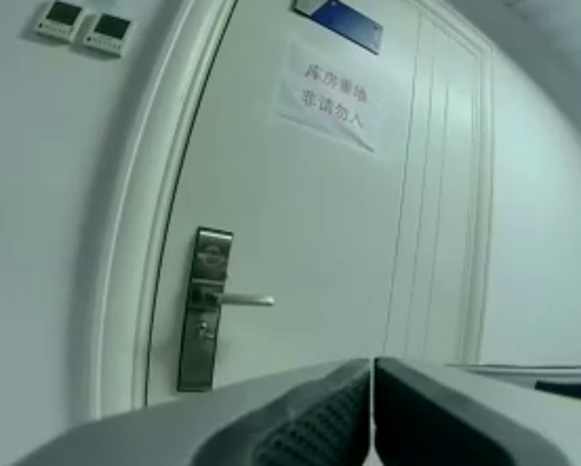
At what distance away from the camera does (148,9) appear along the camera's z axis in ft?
1.937

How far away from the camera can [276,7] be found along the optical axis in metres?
0.698

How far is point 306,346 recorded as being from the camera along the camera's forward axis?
72.0 centimetres

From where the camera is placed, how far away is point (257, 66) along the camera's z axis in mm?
684

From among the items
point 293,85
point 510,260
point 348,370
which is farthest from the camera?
point 510,260

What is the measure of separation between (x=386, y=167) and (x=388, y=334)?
45.3 cm

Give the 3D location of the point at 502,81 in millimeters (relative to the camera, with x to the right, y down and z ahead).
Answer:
(901, -670, 1088)

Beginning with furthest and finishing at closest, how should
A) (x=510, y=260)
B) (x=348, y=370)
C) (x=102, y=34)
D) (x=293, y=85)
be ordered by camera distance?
(x=510, y=260) > (x=293, y=85) > (x=102, y=34) > (x=348, y=370)

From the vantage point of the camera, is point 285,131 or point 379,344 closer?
point 285,131

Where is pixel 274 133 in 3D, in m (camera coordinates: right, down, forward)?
(-0.040, -0.221, 0.700)

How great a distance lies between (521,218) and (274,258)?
1.078 metres

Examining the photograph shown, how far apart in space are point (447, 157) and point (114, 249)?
0.924 meters

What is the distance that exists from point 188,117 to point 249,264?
12.88 inches

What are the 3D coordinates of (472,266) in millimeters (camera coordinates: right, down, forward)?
(598, 123, 940)

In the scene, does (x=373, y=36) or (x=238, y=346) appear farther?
(x=373, y=36)

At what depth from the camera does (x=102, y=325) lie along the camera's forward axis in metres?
0.551

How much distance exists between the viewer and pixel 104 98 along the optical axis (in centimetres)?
57.0

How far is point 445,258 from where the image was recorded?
89.3cm

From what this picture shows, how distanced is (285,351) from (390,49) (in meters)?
0.879

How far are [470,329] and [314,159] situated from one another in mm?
756

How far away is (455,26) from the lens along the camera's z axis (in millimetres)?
940

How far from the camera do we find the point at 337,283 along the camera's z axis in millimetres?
755

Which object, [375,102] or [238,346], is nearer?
[238,346]
